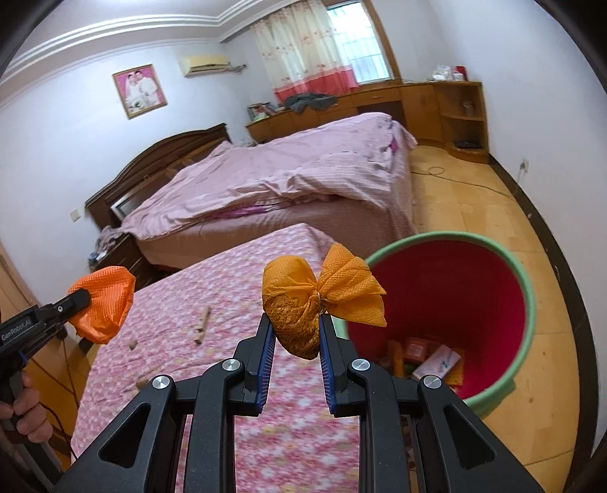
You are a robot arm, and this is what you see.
(1) Not the pixel distance, the real one: how far is the spot at (x=139, y=92) from the spot at (x=433, y=146)? In metres, please.
Solution: 3.43
(2) Not the pixel distance, the real one: how far is the spot at (x=354, y=123) from the spot at (x=364, y=105)? In metres, please.
Solution: 1.25
(3) Not the pixel distance, the real one: how far is the spot at (x=254, y=169) from the spot at (x=200, y=388)? In metres, please.
Solution: 1.49
(4) depth of the spot at (x=200, y=388)
In metres, please.
Solution: 0.06
(5) What distance separates the spot at (x=254, y=169) from the camera? In metres, please.
Solution: 1.40
